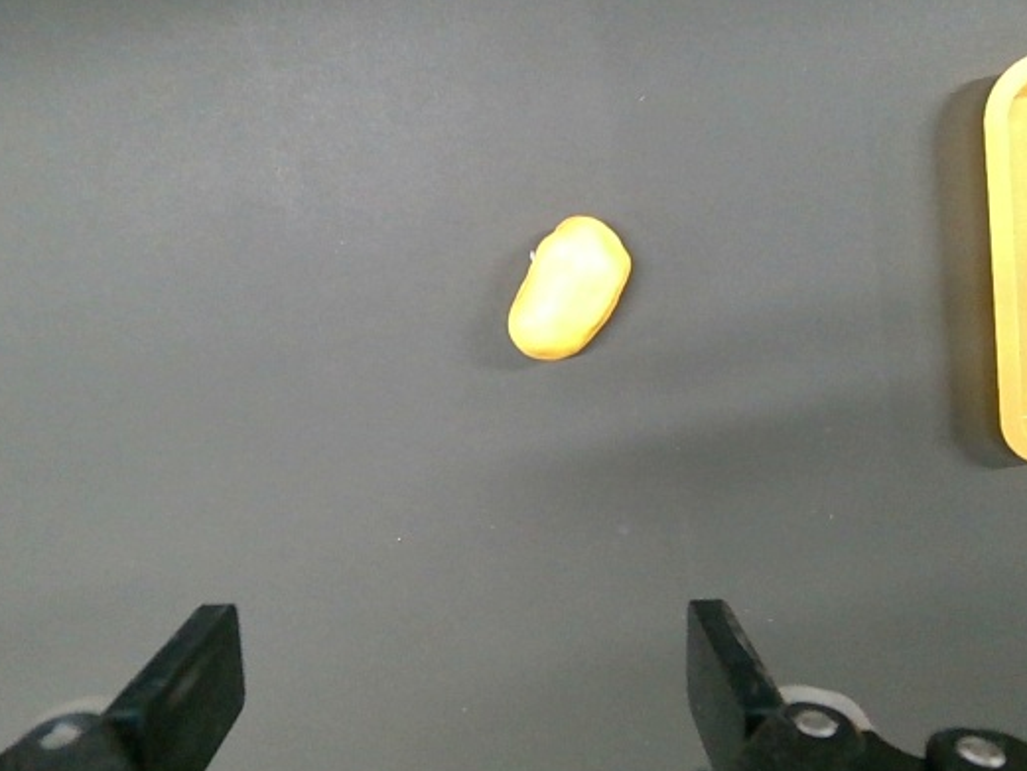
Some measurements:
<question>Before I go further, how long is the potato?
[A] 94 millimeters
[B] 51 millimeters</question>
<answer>A</answer>
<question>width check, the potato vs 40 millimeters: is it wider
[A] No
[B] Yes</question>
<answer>B</answer>
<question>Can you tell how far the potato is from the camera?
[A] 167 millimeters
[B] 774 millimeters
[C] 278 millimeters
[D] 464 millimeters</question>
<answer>D</answer>
